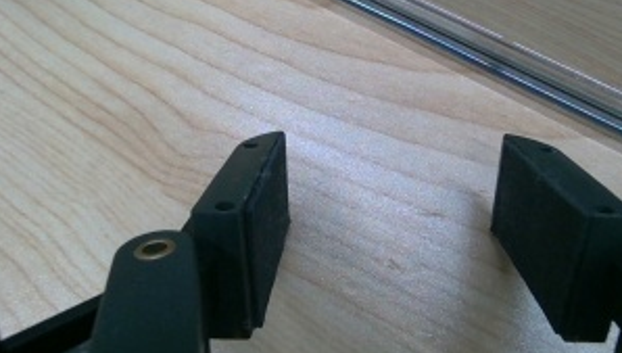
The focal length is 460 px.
Query: The surface at column 545, row 349 or the surface at column 111, row 130: which one is farther away from the camera?
Result: The surface at column 111, row 130.
Query: Work out how far the surface at column 245, row 161 is from the camera's viewpoint.
Result: 79 mm.
Query: Which one is less deep in the scene, the surface at column 433, row 159 or the surface at column 232, row 226?
Result: The surface at column 232, row 226.
